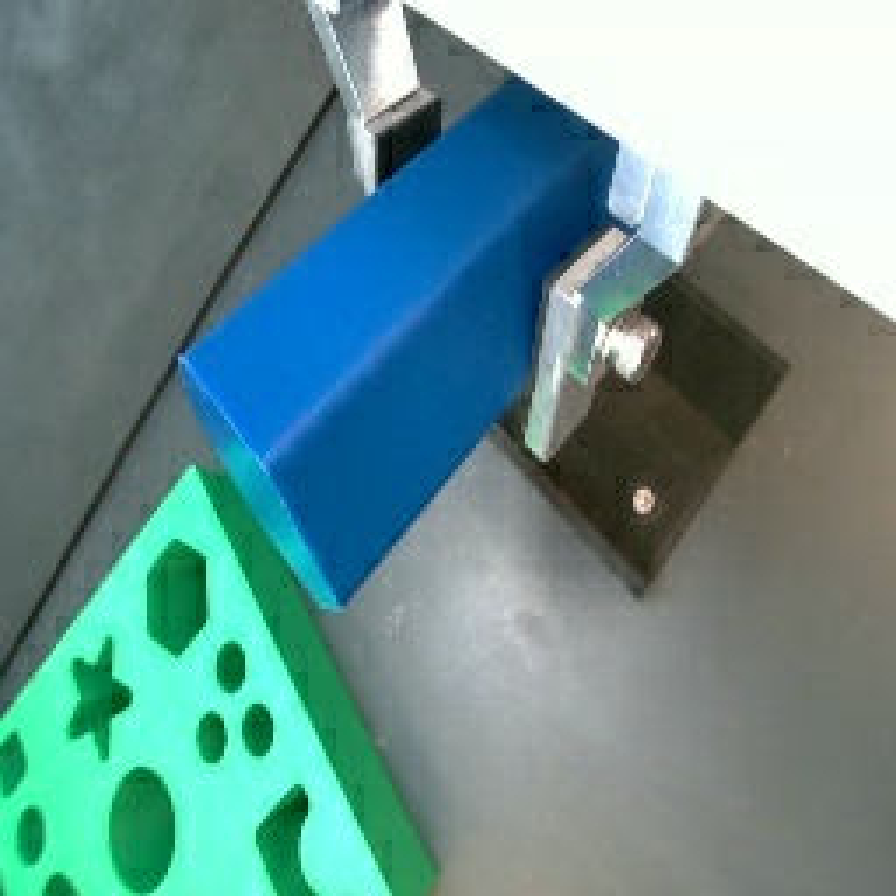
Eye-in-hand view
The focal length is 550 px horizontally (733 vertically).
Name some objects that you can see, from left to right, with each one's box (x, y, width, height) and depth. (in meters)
1. green shape sorter board: [0, 469, 434, 427]; 0.314 m
2. black square plate: [497, 280, 291, 315]; 0.291 m

